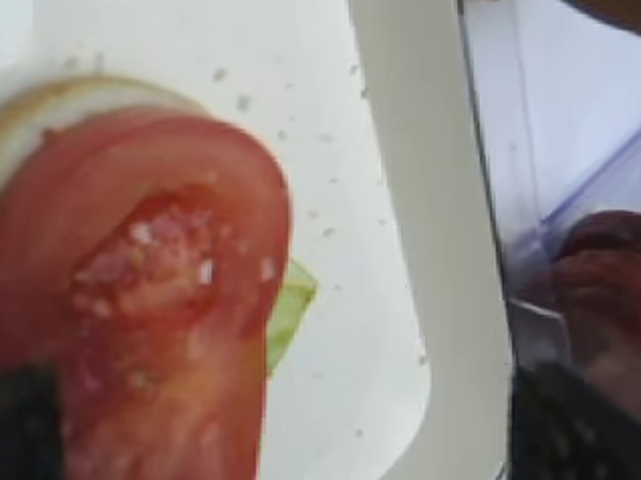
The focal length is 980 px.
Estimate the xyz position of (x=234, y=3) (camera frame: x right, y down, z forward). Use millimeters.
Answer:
(-17, -47, 196)

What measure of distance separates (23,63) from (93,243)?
35mm

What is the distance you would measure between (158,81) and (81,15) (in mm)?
22

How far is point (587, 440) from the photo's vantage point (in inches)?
3.80

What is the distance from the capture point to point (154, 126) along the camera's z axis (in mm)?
160

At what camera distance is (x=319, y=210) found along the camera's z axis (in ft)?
0.76

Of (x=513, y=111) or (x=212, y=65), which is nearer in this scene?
(x=212, y=65)

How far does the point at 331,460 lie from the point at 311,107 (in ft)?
0.32

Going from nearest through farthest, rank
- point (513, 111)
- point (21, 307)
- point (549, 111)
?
point (21, 307) → point (513, 111) → point (549, 111)

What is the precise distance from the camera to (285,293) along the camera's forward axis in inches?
7.70

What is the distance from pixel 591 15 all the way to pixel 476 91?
2.9cm

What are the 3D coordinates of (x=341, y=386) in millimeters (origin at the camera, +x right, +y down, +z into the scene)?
(5, 38, 256)

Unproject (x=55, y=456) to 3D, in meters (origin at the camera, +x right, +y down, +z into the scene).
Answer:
(-0.031, 0.026, 0.117)

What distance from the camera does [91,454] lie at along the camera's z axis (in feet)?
0.53

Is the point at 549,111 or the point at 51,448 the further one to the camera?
the point at 549,111

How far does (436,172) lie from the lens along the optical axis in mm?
239

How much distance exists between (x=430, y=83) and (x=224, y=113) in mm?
51

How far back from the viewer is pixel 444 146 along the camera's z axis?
233 mm

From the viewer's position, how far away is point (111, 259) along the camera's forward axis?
0.16 m

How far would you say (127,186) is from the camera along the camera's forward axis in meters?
0.16

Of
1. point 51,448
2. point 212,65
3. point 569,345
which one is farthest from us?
point 569,345

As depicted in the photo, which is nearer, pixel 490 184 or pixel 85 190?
pixel 85 190

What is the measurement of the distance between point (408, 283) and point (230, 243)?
0.10 metres
